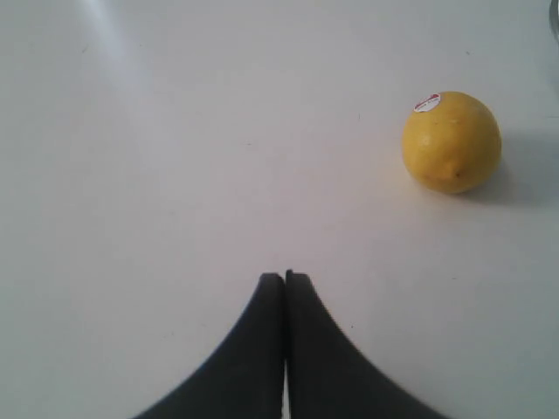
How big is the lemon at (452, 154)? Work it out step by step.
True size: about 5.9 cm
Opposite edges: (452, 92), (452, 194)
Size in the image = 194 - 92 = 102 px
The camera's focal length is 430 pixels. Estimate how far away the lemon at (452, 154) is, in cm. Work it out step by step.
Distance from the camera = focal length * true size / size in the image = 430 * 5.9 / 102 = 24.9 cm
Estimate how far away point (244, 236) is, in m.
0.264
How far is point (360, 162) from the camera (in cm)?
29.5
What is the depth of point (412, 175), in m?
0.261
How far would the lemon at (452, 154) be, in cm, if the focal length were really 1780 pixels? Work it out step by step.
Distance from the camera = focal length * true size / size in the image = 1780 * 5.9 / 102 = 103.0 cm
